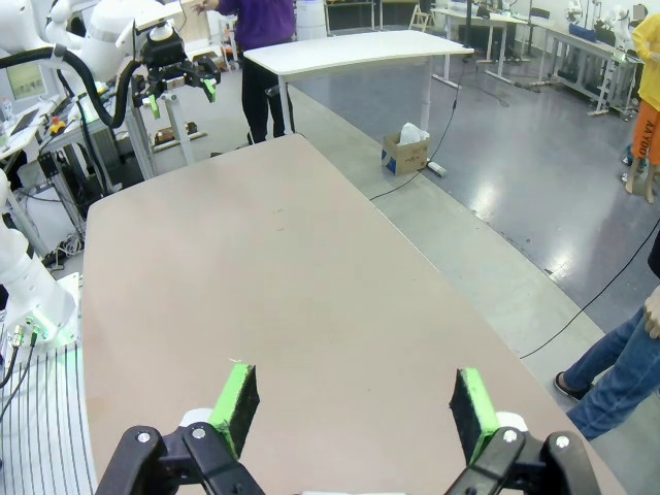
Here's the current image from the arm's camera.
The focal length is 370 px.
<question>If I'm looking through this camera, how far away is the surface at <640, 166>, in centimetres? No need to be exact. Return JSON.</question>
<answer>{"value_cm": 232}</answer>
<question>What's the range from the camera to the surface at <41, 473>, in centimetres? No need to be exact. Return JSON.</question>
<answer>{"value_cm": 47}</answer>
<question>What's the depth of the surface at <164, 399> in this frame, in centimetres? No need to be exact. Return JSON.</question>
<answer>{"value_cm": 46}</answer>
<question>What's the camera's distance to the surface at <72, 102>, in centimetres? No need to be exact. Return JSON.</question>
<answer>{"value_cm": 195}</answer>
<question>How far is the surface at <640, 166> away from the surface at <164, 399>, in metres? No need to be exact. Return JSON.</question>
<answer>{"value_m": 3.59}</answer>
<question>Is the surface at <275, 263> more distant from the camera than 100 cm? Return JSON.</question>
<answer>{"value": false}</answer>
